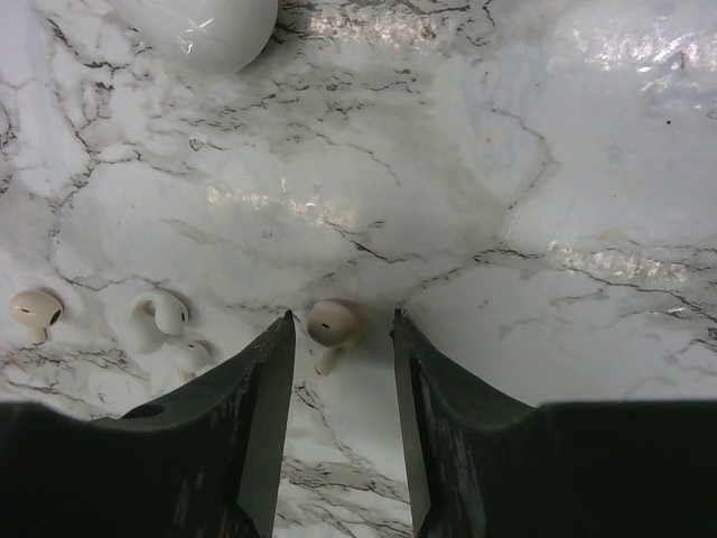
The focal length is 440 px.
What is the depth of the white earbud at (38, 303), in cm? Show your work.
Actual span: about 1.6 cm
Edge pixels: (25, 325), (46, 292)
Apparent span = sqrt((46 - 25)^2 + (325 - 292)^2) = 39 px
Distance from the camera = focal length * actual span / apparent span = 440 * 1.6 / 39 = 18.1 cm
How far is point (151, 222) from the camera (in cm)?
16.3
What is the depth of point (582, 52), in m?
0.11
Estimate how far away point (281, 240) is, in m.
0.15
